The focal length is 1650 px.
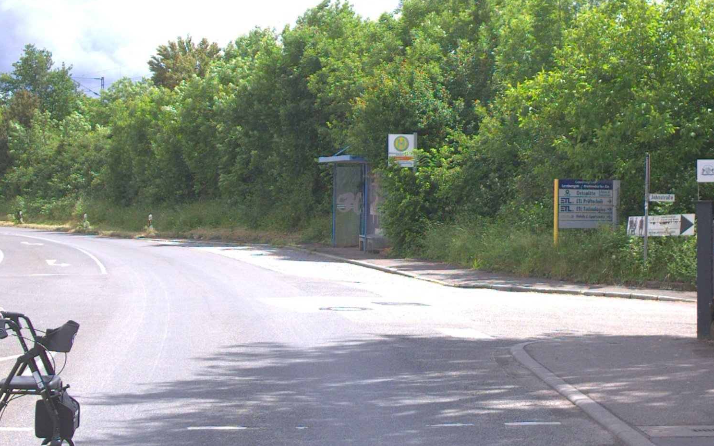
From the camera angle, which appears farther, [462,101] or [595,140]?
[462,101]

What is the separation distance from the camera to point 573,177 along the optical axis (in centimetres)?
3688

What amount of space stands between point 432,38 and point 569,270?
48.7 feet

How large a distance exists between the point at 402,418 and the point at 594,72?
26759 millimetres

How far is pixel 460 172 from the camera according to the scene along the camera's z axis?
143 feet

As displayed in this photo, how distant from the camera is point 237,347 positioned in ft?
56.8

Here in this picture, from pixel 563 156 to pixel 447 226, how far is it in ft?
23.0

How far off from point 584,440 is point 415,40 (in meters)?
40.3

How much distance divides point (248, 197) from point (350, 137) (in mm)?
20591

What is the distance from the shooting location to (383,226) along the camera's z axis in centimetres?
5226

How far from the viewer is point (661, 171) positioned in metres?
33.4

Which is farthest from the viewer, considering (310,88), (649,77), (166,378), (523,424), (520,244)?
(310,88)

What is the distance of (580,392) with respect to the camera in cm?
1270

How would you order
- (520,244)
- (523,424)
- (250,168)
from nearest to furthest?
(523,424) < (520,244) < (250,168)

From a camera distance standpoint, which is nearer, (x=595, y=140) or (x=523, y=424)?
(x=523, y=424)

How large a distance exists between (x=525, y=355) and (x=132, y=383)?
416 centimetres

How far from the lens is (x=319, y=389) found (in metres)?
13.5

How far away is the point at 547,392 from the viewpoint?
13.0m

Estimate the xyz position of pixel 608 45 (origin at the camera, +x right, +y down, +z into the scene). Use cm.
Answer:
(537, -376, 3517)

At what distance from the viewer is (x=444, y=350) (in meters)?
16.7

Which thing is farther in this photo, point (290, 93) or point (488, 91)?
point (290, 93)

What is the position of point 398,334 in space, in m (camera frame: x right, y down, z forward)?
(0.47, 1.27, 18.72)

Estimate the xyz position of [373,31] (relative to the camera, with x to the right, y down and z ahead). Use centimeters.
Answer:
(58, -663, 5729)
